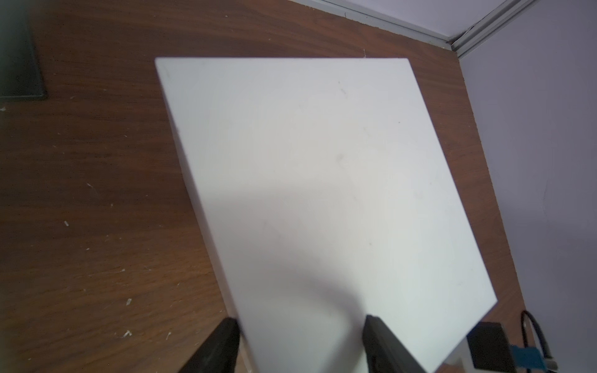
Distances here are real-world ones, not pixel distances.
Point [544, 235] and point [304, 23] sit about 61.0 centimetres from each other.
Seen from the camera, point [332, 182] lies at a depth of 10.1 centimetres.
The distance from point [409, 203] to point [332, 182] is 5.2 centimetres.
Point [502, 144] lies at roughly 47.8 centimetres from the camera.
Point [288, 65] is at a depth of 10.4 centimetres.
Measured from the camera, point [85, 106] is 18.4 centimetres away.
